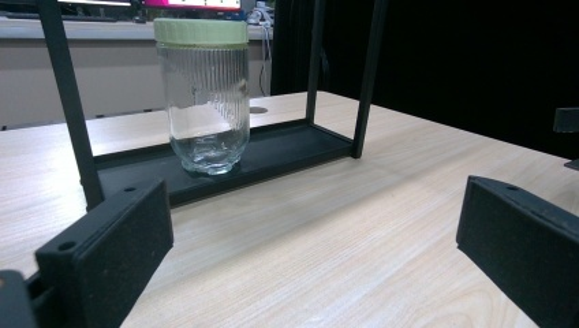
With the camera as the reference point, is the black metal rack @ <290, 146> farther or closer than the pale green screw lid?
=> Farther
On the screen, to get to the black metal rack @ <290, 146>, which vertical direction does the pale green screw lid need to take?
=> Down
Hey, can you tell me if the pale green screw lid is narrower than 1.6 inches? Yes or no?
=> Yes
